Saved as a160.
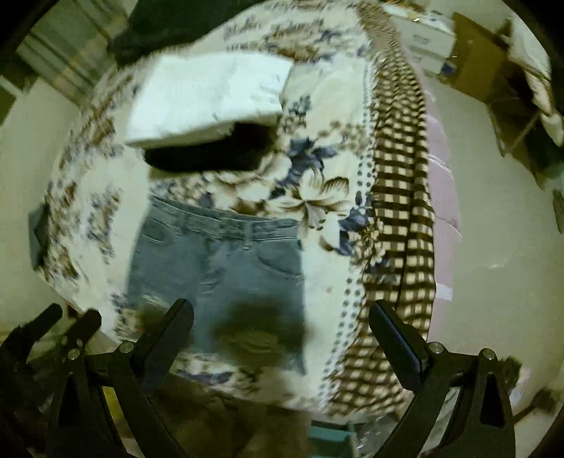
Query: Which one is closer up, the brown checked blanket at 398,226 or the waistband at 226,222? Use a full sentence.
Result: Comparing the brown checked blanket at 398,226 with the waistband at 226,222, the nearer to the camera is the brown checked blanket.
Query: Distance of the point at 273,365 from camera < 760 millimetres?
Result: Yes
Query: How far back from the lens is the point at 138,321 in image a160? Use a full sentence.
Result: The point at 138,321 in image a160 lies at roughly 380 millimetres from the camera.
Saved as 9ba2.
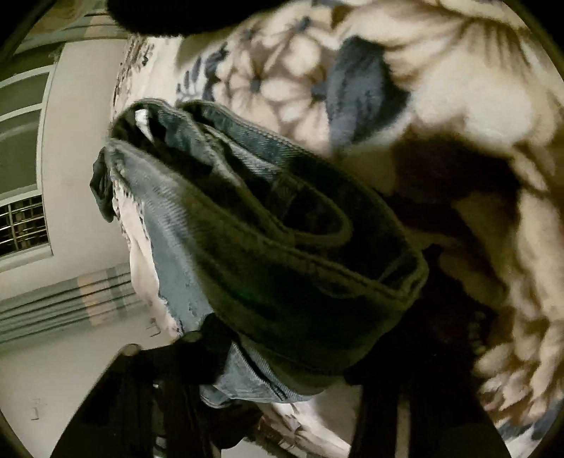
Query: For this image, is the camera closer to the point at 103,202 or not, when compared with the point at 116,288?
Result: Yes
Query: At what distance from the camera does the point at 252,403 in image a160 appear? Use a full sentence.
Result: The point at 252,403 in image a160 lies at roughly 324 millimetres from the camera.
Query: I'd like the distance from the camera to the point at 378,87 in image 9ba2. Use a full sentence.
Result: The point at 378,87 in image 9ba2 is at a depth of 57 millimetres.
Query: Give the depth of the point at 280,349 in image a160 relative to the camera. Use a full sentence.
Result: The range from the camera to the point at 280,349 in image a160 is 324 millimetres.
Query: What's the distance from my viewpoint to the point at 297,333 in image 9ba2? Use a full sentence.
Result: The camera's distance to the point at 297,333 in image 9ba2 comes out to 61 millimetres.
